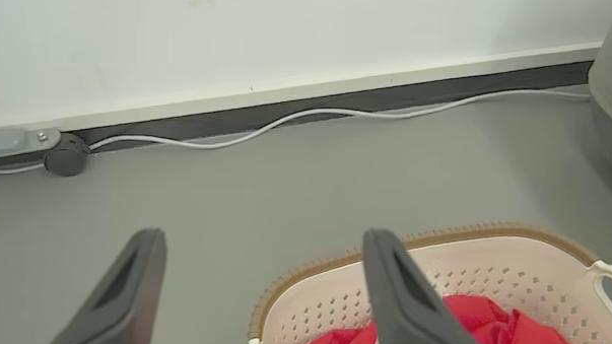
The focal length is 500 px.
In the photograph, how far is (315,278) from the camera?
0.38 meters

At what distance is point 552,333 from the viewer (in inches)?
15.46

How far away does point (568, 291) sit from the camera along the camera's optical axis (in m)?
0.40

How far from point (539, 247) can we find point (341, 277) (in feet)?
0.52

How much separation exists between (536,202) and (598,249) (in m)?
0.08

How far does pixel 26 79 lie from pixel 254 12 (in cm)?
28.3

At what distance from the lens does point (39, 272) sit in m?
0.51

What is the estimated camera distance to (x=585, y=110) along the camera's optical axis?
0.73m

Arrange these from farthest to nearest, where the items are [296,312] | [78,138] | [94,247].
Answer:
1. [78,138]
2. [94,247]
3. [296,312]

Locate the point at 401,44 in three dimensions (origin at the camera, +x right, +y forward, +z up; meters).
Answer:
(0.121, 0.676, 0.164)

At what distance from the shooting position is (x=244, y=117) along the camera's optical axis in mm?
675

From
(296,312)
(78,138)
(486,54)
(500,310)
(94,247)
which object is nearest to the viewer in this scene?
(296,312)

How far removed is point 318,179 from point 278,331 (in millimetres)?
279

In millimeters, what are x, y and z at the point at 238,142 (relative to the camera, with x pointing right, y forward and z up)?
(-92, 669, 39)

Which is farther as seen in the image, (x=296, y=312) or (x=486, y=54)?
(x=486, y=54)

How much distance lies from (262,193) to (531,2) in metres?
0.42

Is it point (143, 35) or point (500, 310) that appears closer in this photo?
point (500, 310)

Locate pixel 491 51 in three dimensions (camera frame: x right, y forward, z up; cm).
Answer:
(24.9, 71.9, 16.2)

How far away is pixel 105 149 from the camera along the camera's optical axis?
0.65 meters

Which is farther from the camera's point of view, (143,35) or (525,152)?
(525,152)

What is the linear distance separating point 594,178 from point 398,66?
0.28 m

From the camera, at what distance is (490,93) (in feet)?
2.44

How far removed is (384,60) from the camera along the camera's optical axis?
0.69 metres
